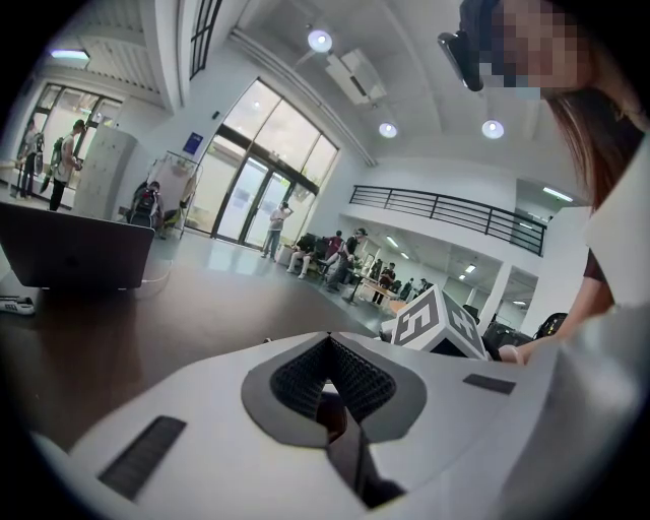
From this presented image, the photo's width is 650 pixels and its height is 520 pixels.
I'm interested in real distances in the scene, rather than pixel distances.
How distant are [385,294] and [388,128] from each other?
4859 mm

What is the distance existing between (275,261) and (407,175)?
15.896 ft

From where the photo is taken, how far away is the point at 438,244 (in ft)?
12.007

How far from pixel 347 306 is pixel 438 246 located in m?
3.097

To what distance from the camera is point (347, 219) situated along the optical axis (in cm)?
580.3

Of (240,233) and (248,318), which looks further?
(240,233)

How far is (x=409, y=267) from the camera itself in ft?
22.832

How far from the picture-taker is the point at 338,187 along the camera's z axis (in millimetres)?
5004

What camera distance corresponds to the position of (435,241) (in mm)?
3554

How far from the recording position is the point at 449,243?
316.2 cm

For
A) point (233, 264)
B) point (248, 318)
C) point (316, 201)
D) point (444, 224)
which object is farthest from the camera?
point (316, 201)

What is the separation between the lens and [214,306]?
0.348 m

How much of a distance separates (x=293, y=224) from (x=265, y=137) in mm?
2628

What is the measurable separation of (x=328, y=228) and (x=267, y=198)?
2.270 m

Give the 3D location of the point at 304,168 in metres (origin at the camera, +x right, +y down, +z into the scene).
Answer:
(-0.665, -2.730, 4.246)

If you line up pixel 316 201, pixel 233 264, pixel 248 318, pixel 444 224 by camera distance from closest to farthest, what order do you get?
pixel 248 318 < pixel 233 264 < pixel 444 224 < pixel 316 201

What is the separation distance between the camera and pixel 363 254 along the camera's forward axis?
6784 millimetres

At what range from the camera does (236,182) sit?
3.232 m

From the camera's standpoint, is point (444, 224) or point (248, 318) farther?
point (444, 224)

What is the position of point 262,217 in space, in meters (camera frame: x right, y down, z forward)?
(-1.793, -1.132, 4.076)

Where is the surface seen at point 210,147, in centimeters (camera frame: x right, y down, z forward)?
(-256.4, -245.4, 248.8)

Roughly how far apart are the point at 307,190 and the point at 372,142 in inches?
128.30

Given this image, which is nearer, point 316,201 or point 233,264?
point 233,264
